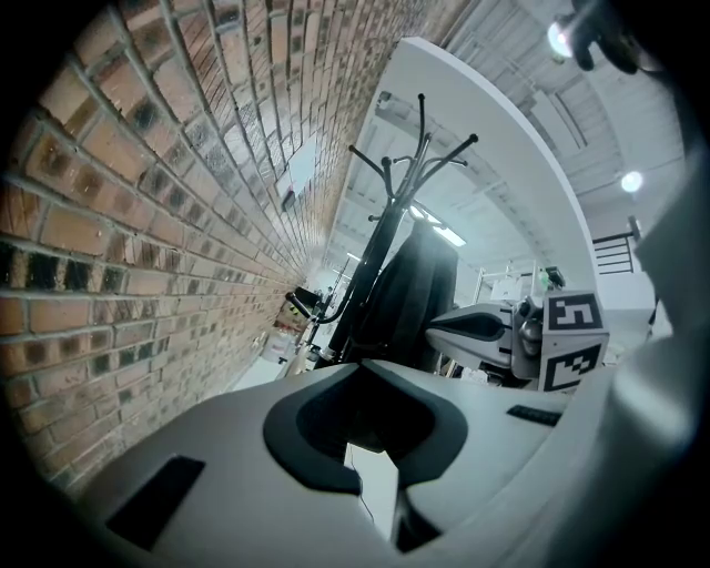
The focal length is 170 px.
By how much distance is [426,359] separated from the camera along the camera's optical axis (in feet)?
0.710

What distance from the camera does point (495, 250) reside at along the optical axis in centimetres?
229.6

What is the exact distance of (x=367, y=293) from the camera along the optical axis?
0.334 m

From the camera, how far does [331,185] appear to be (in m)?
1.385

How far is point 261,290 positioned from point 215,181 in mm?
833

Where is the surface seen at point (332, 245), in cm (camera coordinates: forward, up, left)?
(422.2, 95.2, 62.4)

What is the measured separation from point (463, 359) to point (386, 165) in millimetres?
355

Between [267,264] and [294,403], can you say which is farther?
[267,264]

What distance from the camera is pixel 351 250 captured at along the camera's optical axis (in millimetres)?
4245

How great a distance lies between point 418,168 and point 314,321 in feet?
1.600

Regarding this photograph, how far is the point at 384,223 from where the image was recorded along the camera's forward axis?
1.235 feet

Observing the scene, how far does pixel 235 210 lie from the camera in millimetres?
415

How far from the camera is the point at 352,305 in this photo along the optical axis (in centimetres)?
33.4

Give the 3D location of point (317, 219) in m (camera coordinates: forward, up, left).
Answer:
(1.603, 0.641, 0.389)

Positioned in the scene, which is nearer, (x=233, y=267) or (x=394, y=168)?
(x=233, y=267)

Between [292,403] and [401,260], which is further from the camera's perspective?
[401,260]

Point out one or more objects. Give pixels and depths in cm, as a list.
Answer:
- bag [411, 290]: 24.5 cm

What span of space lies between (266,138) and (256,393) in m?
0.576
